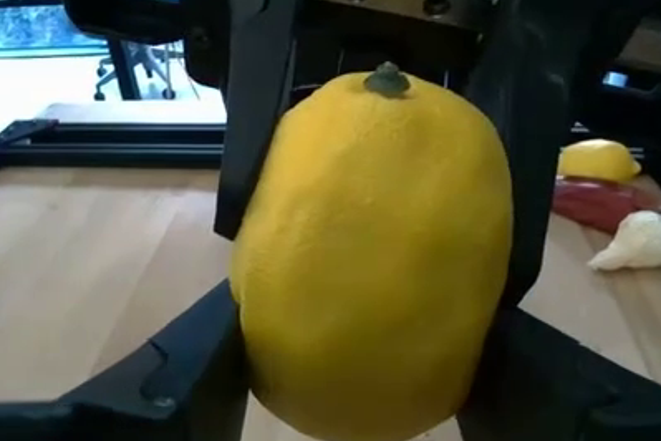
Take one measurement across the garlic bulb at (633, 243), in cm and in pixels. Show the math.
Physical size: about 4.2 cm
Edge pixels: (632, 215), (635, 268)
Apparent size = sqrt((635 - 632)^2 + (268 - 215)^2) = 53 px
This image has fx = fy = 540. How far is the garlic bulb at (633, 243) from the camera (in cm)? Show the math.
Distance from the camera = focal length * physical size / apparent size = 540 * 4.2 / 53 = 42.8 cm
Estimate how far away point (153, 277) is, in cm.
46.3
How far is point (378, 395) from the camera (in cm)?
7.9
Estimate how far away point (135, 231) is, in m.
0.52
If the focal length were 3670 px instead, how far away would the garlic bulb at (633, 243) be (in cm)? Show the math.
Distance from the camera = focal length * physical size / apparent size = 3670 * 4.2 / 53 = 290.8 cm
